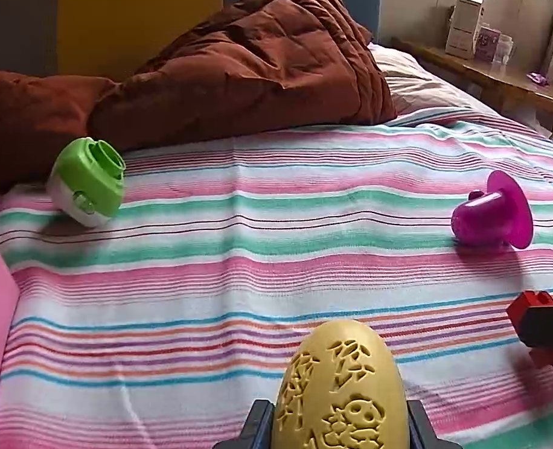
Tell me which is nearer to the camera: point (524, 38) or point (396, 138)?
point (396, 138)

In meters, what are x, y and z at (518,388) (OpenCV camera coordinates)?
(0.113, 0.073, 0.134)

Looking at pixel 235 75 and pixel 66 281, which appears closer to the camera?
pixel 66 281

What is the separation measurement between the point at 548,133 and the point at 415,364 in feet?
3.34

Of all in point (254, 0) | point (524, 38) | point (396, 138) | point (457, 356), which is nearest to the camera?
point (457, 356)

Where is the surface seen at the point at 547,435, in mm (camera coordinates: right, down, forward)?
(119, 88, 111)

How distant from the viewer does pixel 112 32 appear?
0.69 m

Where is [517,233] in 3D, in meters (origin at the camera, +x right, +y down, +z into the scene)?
(0.150, -0.002, 0.200)

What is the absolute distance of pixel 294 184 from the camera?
27.2cm

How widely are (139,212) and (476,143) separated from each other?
0.35 m

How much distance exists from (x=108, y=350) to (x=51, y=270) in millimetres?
76

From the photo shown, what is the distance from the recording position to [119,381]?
0.14m

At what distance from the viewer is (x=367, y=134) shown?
357 millimetres

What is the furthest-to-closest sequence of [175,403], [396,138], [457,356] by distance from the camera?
[396,138]
[457,356]
[175,403]

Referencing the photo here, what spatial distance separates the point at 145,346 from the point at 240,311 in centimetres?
4.7

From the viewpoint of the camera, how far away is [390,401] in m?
0.09

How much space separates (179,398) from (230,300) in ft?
0.18

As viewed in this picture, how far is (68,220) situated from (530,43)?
1.69 metres

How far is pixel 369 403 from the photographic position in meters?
0.09

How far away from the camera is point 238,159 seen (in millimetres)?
299

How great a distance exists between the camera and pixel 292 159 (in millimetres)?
303

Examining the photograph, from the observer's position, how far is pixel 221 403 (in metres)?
0.13
